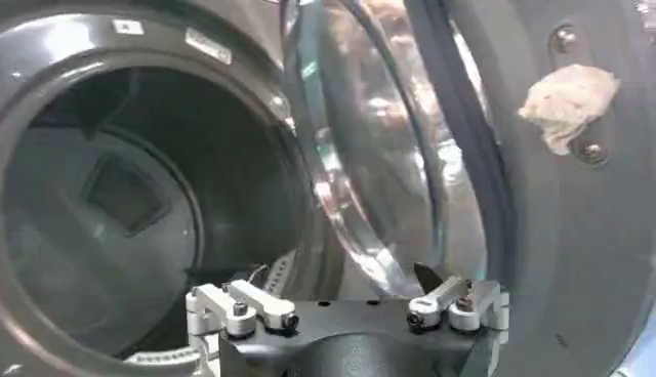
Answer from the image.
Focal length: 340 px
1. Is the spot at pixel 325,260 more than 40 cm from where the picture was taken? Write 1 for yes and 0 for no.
1
